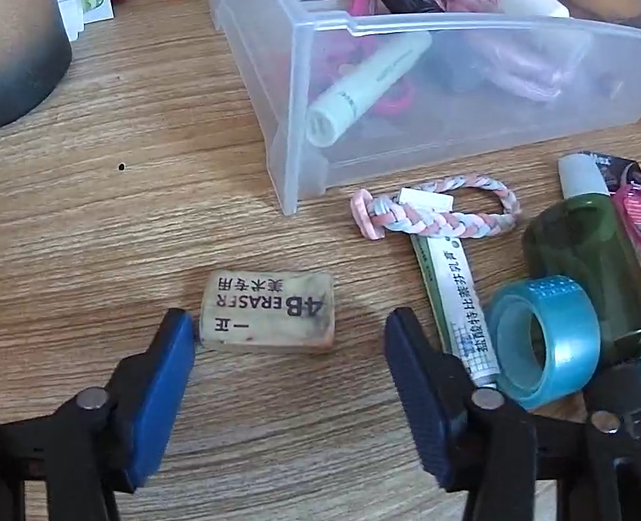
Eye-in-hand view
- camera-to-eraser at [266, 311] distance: 5 inches
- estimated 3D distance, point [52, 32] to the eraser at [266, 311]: 7 inches
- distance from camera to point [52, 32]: 6 inches
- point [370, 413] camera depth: 5 inches
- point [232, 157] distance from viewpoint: 6 inches
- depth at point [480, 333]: 5 inches
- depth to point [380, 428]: 5 inches
